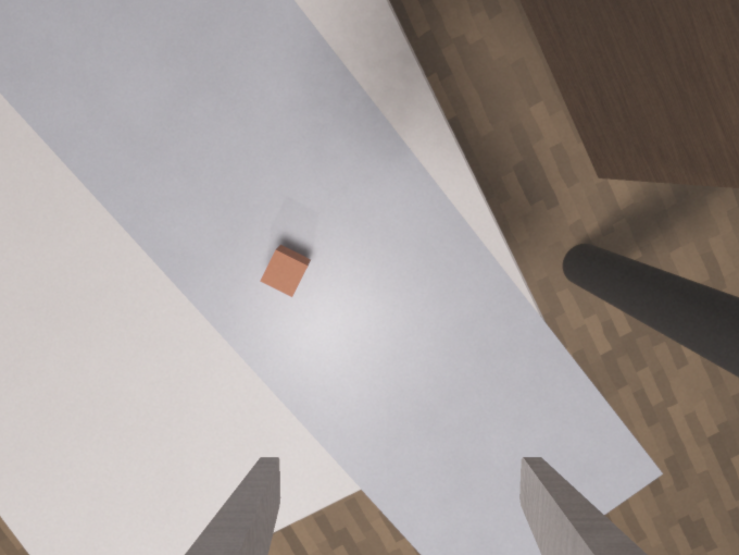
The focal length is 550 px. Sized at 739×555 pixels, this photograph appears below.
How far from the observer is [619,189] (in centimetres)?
114.6

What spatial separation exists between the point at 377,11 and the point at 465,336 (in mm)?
265

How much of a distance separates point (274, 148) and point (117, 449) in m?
0.29

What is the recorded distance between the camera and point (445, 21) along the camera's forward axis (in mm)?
1073

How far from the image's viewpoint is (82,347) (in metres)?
0.46

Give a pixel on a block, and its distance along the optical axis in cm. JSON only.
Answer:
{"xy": [285, 270], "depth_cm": 42.2}

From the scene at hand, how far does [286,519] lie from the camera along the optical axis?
0.50 m

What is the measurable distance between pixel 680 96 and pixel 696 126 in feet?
0.15

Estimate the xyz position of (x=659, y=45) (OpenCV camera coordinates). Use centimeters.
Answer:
(38.1, -30.6, 72.5)

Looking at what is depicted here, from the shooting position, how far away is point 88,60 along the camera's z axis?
1.361ft

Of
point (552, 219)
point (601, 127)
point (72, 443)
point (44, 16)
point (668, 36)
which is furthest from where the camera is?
point (552, 219)

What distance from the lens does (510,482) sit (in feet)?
1.62

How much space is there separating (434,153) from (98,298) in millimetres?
296

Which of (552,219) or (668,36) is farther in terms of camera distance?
(552,219)

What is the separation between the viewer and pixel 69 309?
0.45 meters

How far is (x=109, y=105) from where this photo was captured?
42.2 cm

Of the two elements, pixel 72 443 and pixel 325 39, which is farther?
pixel 72 443

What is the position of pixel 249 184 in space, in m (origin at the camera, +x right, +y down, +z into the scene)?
(-0.095, -0.073, 0.436)
